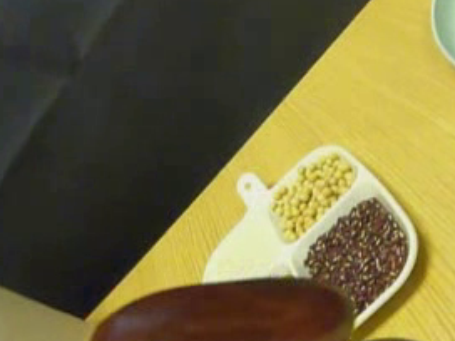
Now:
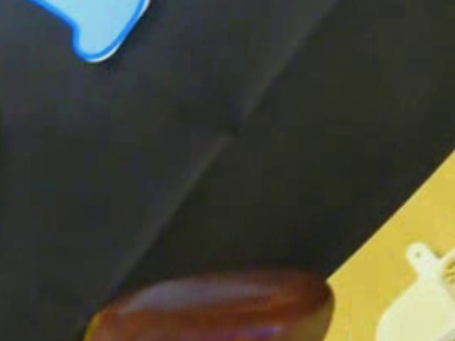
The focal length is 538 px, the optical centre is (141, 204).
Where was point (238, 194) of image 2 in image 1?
[73, 137]
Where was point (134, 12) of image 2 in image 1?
out of view
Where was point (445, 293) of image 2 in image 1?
[272, 226]
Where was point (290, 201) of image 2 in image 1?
[129, 143]
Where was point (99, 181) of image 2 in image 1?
out of view
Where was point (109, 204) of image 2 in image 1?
out of view
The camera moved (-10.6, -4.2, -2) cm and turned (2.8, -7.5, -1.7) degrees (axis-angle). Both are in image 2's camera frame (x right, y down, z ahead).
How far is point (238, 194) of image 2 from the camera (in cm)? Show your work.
In image 1: (73, 137)
Lens distortion: too large to triangulate
Depth by eye ≈ 60.1 cm
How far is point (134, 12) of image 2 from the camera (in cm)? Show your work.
In image 1: out of view, so can't triangulate
Depth by eye ≈ 53.2 cm
